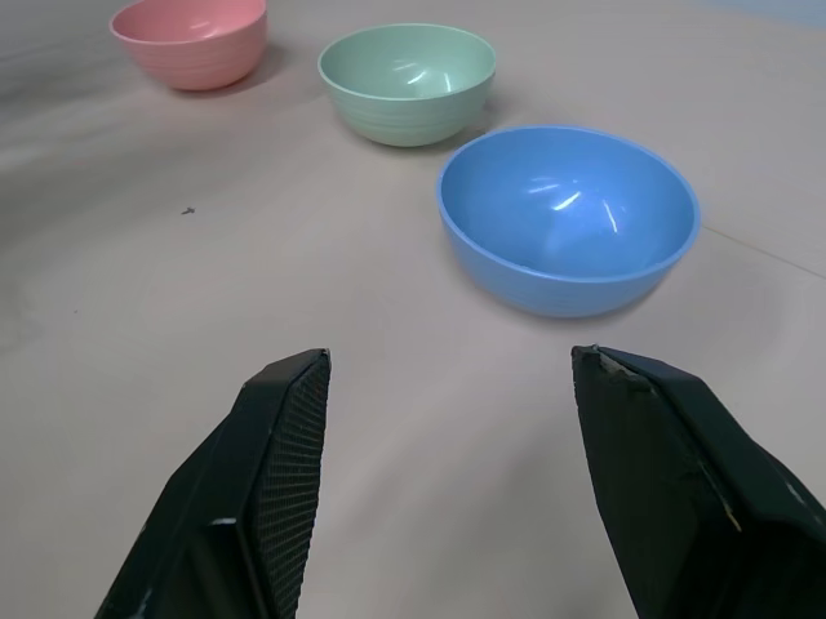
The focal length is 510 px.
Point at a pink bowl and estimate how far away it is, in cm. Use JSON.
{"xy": [190, 44], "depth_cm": 38.4}
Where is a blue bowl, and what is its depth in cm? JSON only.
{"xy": [565, 219], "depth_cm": 29.8}
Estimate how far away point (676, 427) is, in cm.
6.7
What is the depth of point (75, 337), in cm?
26.6
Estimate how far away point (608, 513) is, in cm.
8.4
